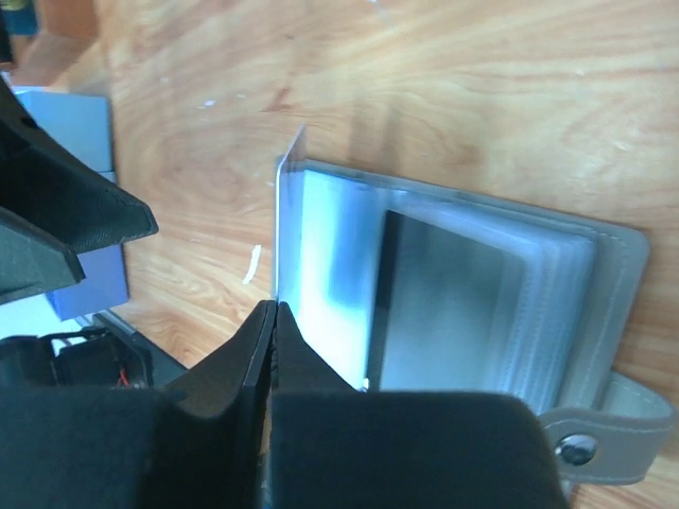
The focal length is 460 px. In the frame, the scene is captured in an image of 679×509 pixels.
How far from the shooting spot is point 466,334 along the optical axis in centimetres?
15.3

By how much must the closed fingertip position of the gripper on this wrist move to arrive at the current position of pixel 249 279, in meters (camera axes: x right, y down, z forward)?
(-0.035, -0.003, 0.134)

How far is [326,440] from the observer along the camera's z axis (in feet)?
0.102

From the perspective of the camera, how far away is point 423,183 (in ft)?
0.571

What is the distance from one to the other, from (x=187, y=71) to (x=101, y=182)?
0.151m

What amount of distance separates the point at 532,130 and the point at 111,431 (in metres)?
0.145

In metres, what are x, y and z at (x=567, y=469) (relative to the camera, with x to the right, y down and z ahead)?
(0.054, 0.052, 0.115)

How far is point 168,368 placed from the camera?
1.386 ft

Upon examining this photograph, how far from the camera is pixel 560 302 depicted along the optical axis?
136mm

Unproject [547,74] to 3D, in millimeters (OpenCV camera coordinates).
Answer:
(60, -52, 138)

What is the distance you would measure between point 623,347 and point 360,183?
4.08 inches

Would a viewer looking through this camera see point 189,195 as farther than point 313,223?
Yes

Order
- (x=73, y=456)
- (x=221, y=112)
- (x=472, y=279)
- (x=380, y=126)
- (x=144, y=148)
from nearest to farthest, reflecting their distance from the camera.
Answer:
(x=73, y=456)
(x=472, y=279)
(x=380, y=126)
(x=221, y=112)
(x=144, y=148)

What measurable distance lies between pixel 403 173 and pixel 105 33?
37.1 cm

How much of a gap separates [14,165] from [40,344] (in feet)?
1.166

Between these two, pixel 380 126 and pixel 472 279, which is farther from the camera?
pixel 380 126

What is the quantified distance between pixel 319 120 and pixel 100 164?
316mm

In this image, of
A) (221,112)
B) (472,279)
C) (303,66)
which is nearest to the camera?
(472,279)

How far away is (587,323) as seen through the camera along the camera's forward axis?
0.137 metres

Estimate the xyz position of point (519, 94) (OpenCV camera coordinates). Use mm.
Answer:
(55, -49, 145)

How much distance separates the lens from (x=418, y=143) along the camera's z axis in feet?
0.573

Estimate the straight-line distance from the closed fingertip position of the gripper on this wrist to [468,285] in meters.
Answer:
0.063

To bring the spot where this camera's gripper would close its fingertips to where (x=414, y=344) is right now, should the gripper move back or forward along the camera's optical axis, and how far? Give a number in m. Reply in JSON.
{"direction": "forward", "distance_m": 0.025}

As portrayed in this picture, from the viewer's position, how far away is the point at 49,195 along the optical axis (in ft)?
0.604

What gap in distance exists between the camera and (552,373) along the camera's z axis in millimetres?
142

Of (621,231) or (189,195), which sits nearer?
(621,231)

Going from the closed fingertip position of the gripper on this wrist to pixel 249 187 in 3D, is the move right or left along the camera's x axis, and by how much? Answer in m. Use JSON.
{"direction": "left", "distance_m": 0.031}
